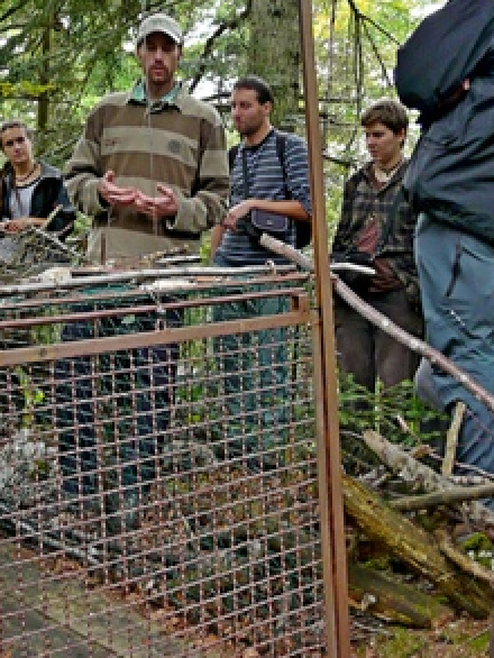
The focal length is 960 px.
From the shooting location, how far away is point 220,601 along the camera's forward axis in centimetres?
282

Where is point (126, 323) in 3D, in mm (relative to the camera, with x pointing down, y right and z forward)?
(-17, -390, 3101)

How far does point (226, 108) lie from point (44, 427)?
13.9 ft

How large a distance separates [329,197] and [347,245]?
5.15 meters

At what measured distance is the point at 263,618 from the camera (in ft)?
10.3

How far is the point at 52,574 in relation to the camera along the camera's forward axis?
2.61m

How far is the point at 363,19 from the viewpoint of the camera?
624 cm

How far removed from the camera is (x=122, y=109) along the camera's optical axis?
4277mm

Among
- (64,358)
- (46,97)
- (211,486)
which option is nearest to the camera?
(64,358)

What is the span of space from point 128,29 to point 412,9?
1063 centimetres

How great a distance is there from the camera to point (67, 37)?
598 cm

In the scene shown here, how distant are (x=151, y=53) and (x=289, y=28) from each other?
1885mm

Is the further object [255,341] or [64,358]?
[255,341]

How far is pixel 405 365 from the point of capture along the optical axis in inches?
177

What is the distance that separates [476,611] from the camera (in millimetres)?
3355

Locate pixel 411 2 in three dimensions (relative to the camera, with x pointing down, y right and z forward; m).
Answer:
(-5.23, 2.65, 15.22)

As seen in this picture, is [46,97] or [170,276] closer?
[170,276]

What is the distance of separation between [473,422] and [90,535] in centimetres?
152

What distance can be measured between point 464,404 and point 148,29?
6.72ft

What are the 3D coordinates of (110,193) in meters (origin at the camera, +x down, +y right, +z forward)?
(-0.56, -0.57, 3.96)

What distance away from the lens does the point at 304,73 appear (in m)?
2.77

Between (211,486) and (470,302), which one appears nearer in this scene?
(211,486)

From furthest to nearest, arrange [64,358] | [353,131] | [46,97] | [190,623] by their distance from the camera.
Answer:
1. [353,131]
2. [46,97]
3. [190,623]
4. [64,358]
